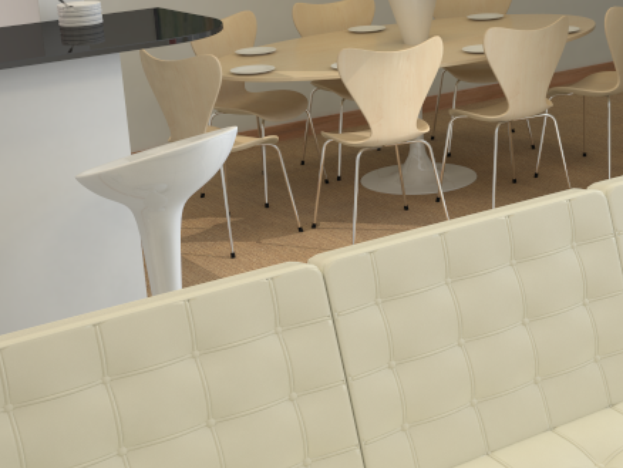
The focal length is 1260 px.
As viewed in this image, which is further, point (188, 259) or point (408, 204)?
point (408, 204)

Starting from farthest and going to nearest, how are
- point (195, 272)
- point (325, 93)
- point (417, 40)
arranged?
point (325, 93), point (417, 40), point (195, 272)

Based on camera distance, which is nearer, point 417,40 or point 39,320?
point 39,320

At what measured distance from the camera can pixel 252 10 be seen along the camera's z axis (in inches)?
292

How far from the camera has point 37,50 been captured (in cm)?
362

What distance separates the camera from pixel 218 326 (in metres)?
2.44

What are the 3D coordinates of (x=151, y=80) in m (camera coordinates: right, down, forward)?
(-0.71, -0.69, 5.66)

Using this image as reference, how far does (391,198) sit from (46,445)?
419 centimetres

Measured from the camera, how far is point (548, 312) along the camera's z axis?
282cm

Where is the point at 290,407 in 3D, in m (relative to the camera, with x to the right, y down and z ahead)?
(-0.04, 0.34, 2.51)

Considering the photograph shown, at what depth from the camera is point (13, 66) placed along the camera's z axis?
11.4 ft

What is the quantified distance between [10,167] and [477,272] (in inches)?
60.6

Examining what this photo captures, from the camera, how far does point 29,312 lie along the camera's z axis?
12.4ft

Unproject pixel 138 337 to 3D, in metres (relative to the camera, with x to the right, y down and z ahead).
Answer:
(-0.32, 0.19, 2.36)

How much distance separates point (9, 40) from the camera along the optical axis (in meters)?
3.85

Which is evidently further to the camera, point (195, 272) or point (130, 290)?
point (195, 272)

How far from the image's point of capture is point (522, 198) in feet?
20.2

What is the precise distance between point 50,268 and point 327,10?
358 cm

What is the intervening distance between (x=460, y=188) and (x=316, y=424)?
4012 mm

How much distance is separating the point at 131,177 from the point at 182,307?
3.08ft

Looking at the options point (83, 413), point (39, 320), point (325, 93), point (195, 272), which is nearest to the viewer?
point (83, 413)

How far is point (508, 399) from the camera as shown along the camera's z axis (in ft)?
9.04

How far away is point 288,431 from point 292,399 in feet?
0.21
